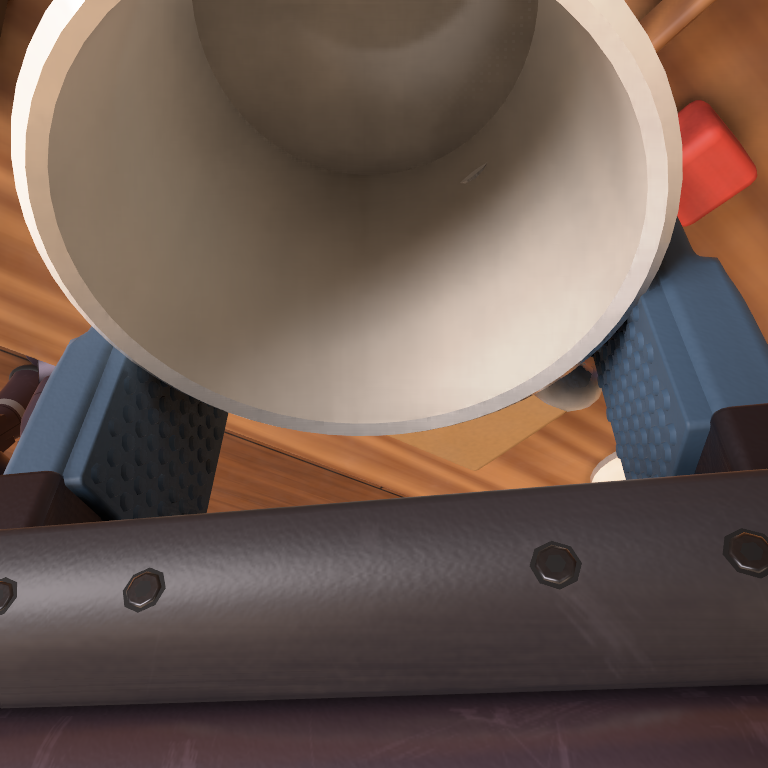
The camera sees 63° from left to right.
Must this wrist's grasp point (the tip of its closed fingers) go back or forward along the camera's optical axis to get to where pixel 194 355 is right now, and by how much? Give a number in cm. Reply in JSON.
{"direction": "back", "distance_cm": 1.9}

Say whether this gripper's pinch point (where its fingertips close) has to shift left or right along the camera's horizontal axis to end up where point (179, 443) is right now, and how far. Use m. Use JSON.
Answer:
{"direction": "left", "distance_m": 0.039}

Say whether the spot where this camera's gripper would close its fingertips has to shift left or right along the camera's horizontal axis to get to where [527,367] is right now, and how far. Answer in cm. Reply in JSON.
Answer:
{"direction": "right", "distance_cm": 2.3}

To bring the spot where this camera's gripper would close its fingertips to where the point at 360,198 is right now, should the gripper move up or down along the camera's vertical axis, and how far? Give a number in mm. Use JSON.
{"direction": "up", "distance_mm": 29}

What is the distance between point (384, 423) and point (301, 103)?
0.277 ft

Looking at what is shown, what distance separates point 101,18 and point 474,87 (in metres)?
0.10

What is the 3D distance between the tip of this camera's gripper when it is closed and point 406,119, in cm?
5.2

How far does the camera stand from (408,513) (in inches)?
2.67

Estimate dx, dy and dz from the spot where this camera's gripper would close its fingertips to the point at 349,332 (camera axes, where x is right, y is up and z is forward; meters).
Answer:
(-0.009, -0.008, 0.001)

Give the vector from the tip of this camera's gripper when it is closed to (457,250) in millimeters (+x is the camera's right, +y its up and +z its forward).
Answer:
(15, 11, 8)

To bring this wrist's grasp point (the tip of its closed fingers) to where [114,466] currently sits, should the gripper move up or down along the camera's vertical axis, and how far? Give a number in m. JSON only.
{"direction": "down", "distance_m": 0.031}

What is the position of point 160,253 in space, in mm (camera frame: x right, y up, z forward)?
(-40, 23, 112)

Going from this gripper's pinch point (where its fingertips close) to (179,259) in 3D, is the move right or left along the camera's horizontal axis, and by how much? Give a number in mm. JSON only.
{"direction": "left", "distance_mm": 39}

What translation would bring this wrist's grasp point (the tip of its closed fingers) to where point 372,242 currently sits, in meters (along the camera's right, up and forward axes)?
(-0.004, 0.015, 0.019)

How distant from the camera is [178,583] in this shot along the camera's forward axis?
0.221 feet

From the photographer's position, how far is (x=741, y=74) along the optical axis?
1.272 feet

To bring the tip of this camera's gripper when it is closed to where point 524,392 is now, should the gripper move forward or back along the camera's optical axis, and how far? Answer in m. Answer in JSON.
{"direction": "back", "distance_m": 0.022}

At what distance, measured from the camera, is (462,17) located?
13.6 cm

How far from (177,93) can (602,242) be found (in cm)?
8.8

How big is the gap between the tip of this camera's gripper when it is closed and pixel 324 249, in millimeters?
25
